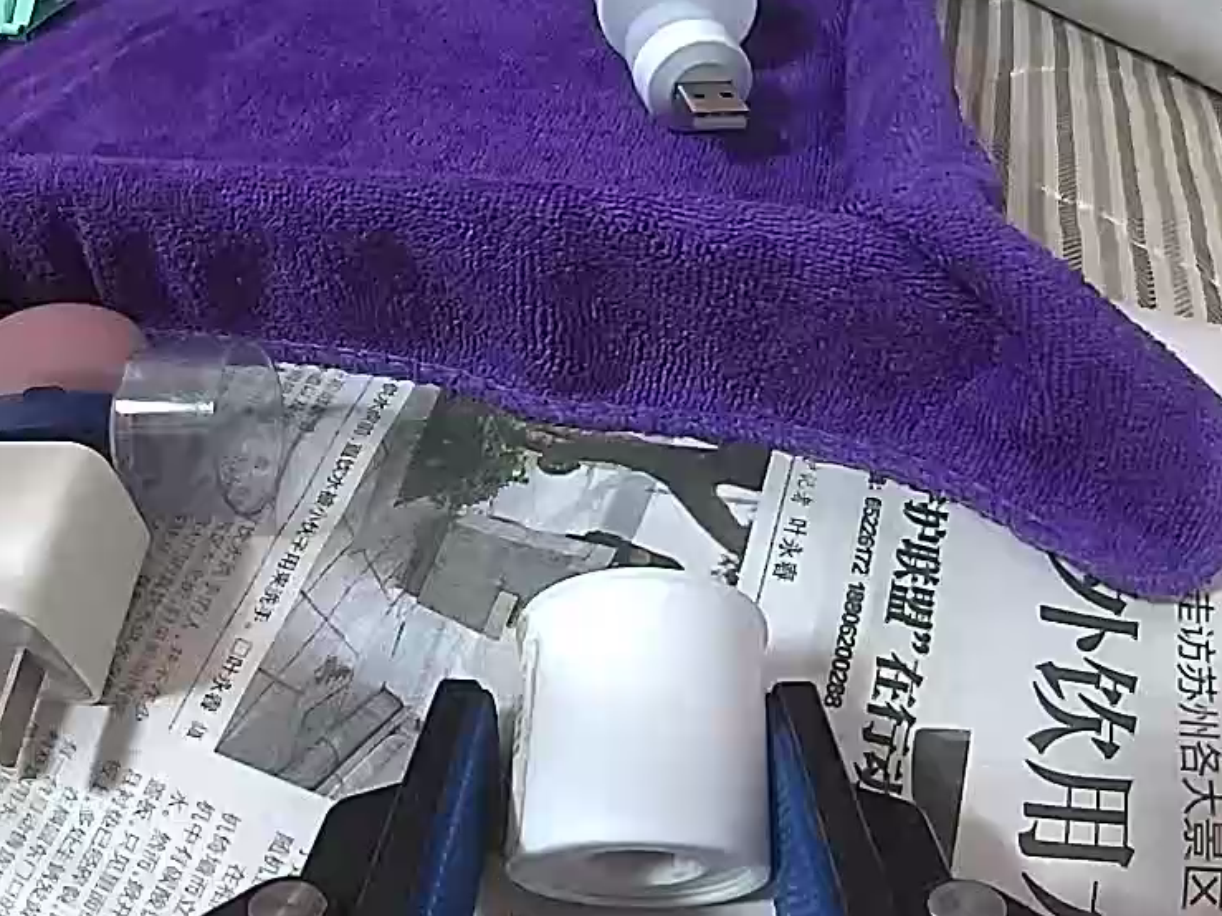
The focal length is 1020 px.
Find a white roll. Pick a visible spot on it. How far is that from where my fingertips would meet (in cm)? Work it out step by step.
Where the fingertips would meet: at (635, 736), depth ≈ 12.9 cm
White roll: at (642, 739), depth ≈ 10.1 cm
Ahead = object depth - fingertip depth = 10.1 - 12.9 = -2.8 cm
Right of the fingertips ≈ 0.1 cm
Down from the fingertips ≈ -0.8 cm
Total distance = √(ahead² + right² + down²) = √((-2.8)² + 0.1² + (-0.8)²) = 2.9 cm
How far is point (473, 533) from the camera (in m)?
0.148
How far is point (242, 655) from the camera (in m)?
0.135
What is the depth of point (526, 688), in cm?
11.2
